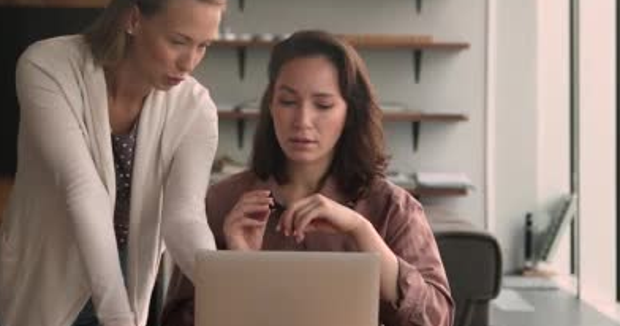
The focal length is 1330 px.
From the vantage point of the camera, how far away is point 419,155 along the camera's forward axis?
6.40 m

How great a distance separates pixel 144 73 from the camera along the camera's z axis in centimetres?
234

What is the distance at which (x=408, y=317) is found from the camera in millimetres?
2275

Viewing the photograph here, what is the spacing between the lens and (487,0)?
6.43 metres

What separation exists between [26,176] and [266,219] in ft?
1.50

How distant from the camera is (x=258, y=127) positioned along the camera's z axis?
8.29 feet

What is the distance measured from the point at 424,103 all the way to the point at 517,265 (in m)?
0.91

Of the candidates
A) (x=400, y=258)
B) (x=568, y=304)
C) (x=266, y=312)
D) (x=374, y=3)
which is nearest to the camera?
(x=266, y=312)

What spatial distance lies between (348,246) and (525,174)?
13.8 ft

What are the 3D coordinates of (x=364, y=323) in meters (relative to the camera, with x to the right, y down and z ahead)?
(0.08, 0.23, 1.94)

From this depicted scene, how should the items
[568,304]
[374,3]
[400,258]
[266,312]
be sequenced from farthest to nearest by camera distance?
[374,3] > [568,304] > [400,258] > [266,312]

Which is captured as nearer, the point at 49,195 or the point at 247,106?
the point at 49,195

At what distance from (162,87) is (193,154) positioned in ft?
0.44

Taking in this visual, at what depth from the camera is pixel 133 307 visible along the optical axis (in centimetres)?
248

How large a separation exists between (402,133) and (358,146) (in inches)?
155

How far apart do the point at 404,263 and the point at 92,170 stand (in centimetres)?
55

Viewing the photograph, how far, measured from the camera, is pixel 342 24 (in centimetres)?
638

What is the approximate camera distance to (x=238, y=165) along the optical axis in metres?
6.13

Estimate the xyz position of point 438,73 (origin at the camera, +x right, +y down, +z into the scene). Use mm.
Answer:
(617, -428, 6418)

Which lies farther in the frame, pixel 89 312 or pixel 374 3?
pixel 374 3

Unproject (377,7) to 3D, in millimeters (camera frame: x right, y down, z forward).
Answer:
(321, -745, 6397)

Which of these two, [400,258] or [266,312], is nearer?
[266,312]

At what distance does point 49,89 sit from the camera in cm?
228
